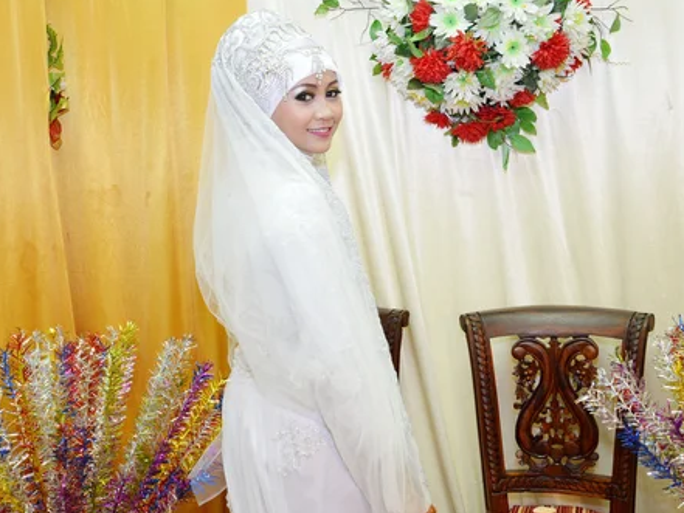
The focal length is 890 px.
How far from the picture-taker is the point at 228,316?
5.78ft

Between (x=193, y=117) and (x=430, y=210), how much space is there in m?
0.78

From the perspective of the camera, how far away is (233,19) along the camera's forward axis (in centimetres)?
260

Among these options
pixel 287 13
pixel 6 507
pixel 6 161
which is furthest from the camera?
pixel 287 13

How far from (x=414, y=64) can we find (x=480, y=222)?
0.58 metres

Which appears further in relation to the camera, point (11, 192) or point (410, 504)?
point (11, 192)

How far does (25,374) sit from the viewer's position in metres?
1.67

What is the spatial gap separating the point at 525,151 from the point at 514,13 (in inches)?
17.7

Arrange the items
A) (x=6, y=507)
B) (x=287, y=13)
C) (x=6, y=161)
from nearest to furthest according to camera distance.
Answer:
(x=6, y=507) < (x=6, y=161) < (x=287, y=13)

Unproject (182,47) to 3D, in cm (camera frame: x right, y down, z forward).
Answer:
(-46, -61, 256)

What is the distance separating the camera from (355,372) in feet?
5.32

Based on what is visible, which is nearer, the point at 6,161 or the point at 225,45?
the point at 225,45

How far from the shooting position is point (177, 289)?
8.53ft

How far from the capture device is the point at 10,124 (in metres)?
2.19

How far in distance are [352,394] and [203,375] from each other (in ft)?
1.17

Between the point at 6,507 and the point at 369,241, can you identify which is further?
the point at 369,241

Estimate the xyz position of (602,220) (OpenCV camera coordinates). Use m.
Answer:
(0.78, -0.11, 2.69)

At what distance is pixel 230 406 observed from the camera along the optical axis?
1815 millimetres

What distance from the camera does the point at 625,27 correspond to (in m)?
2.57

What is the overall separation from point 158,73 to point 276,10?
0.43 m

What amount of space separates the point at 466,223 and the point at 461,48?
0.62 meters

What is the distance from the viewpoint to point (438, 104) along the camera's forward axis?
2.54m

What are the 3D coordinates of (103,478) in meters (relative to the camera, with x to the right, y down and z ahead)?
(-0.46, 0.42, 1.70)
